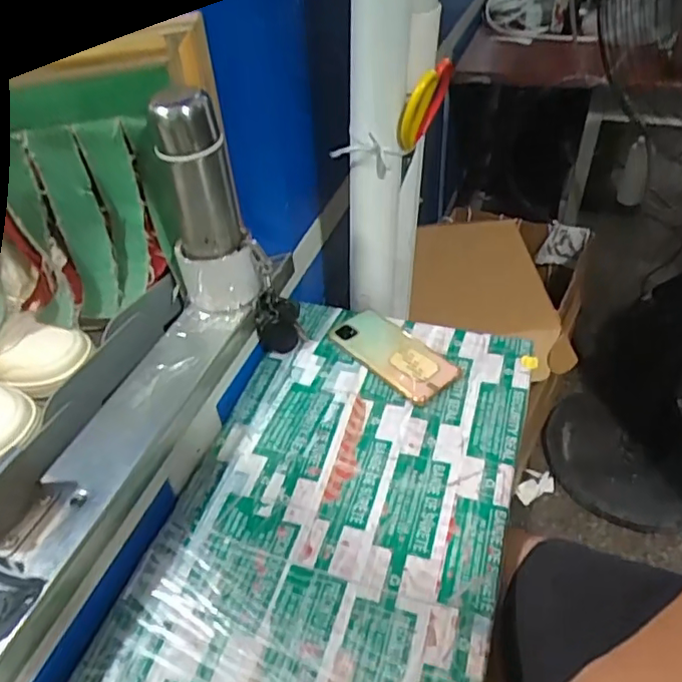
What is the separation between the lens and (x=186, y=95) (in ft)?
1.980

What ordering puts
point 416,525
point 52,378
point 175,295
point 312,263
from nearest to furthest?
point 416,525, point 52,378, point 175,295, point 312,263

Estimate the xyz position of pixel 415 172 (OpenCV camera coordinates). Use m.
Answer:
(0.097, -0.220, 0.769)

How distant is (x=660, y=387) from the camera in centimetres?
130.1

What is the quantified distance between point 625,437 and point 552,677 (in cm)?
97.5

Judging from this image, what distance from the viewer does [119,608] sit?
516 mm

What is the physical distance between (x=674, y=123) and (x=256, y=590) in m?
1.598

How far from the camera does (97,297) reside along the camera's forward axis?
690mm

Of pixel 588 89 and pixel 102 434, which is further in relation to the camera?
pixel 588 89

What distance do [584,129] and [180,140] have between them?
1.289m

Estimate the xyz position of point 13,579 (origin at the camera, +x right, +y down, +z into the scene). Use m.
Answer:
(-0.256, 0.186, 0.461)

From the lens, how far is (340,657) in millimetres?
479

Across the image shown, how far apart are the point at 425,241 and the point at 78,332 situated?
33.10 inches

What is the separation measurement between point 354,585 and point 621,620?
22.5cm

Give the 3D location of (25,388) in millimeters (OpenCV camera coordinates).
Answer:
(-339, 51, 635)

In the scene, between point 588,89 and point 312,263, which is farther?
point 588,89

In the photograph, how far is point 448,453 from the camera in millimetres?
618

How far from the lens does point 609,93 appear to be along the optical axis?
4.665 ft

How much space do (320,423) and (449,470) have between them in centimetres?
15.1

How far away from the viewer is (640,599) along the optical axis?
49.9cm

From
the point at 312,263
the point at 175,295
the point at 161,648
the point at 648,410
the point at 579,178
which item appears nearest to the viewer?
the point at 161,648

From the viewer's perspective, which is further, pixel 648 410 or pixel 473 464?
pixel 648 410

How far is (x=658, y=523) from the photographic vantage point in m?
1.261
